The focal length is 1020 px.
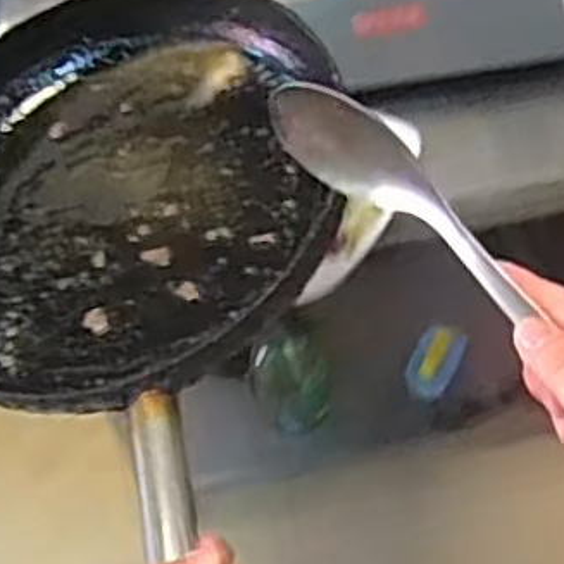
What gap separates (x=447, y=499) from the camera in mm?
1478

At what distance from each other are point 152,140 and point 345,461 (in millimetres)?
869

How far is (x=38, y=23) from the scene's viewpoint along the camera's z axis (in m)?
0.742

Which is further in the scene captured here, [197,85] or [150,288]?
[197,85]

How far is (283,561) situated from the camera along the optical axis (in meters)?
1.489

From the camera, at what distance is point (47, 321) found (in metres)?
0.661

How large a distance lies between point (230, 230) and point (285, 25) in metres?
0.144

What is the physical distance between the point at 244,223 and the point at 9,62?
0.224 metres

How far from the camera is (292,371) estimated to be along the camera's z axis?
1389mm

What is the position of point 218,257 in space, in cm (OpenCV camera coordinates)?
(-4.0, -1.5, 64.7)

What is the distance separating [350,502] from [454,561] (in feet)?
0.563

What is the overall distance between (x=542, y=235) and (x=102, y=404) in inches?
41.84

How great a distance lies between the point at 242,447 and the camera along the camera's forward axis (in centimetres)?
147.3

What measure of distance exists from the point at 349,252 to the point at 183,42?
10.00 inches

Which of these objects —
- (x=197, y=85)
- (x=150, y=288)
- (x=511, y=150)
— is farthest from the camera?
(x=511, y=150)

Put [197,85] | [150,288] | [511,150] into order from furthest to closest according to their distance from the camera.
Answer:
[511,150]
[197,85]
[150,288]

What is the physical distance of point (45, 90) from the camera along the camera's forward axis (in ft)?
2.469

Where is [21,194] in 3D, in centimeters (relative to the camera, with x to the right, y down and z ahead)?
(-18.3, -6.2, 73.0)

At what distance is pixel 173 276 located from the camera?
25.63 inches

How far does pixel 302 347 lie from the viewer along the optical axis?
1400 millimetres

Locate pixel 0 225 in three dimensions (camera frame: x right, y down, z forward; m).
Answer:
(-0.194, -0.040, 0.717)
